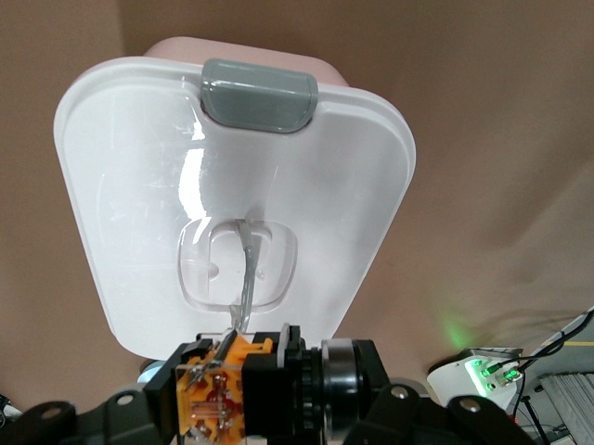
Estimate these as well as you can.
Query: In terms of depth, which comes first from the camera: the point at (395,140) or the point at (83,306)?
Result: point at (395,140)
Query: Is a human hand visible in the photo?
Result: No, there is no human hand visible in the photo.
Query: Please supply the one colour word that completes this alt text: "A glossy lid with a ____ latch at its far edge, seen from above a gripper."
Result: Grey
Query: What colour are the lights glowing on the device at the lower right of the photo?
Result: They are green
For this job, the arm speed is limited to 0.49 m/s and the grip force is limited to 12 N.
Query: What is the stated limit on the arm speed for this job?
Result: 0.49 m/s
